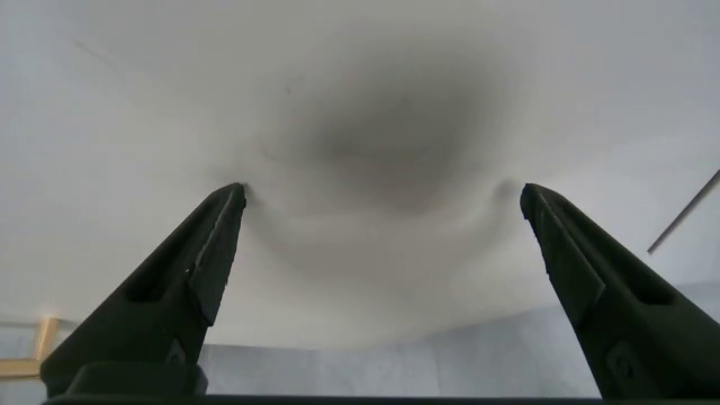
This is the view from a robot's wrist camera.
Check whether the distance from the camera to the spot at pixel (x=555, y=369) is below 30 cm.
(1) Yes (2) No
(2) No
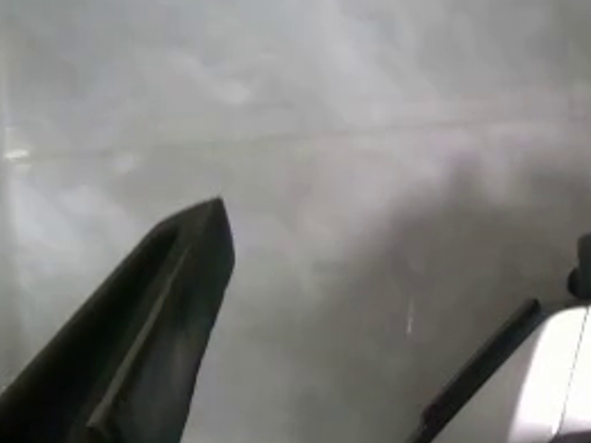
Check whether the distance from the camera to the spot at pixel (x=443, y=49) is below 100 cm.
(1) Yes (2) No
(1) Yes
